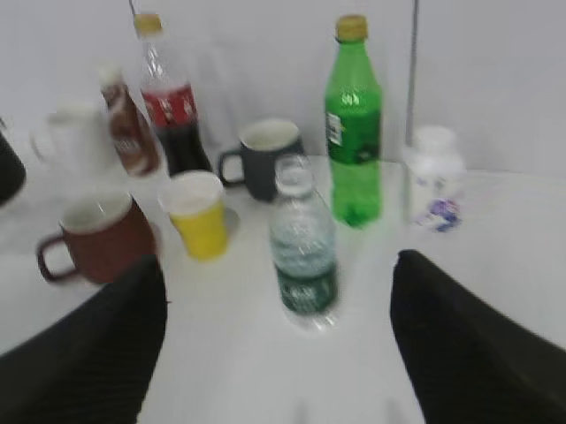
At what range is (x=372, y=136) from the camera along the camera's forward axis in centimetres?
46.0

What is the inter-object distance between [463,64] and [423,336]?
1.585ft

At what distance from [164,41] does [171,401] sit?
0.400 metres

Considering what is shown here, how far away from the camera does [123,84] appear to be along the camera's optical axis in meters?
0.619

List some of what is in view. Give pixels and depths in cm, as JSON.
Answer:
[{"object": "cestbon", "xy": [303, 247], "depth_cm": 35.1}]

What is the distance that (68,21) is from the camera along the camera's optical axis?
0.667 meters

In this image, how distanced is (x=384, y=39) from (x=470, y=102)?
0.131 metres

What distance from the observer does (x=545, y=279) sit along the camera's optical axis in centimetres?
39.9

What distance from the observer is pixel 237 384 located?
0.358 m

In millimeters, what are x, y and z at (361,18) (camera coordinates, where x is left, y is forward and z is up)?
(-72, 412, 167)

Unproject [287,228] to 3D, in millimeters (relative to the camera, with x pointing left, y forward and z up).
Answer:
(-2, 349, -26)

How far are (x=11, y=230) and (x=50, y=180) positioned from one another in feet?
0.387

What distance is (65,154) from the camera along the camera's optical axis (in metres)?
0.697

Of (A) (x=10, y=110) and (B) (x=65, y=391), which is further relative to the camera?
(A) (x=10, y=110)

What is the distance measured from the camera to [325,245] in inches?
14.10

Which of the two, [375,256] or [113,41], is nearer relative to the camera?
[375,256]

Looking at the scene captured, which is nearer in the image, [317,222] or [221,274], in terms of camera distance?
[317,222]

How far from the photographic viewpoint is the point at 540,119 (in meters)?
0.515
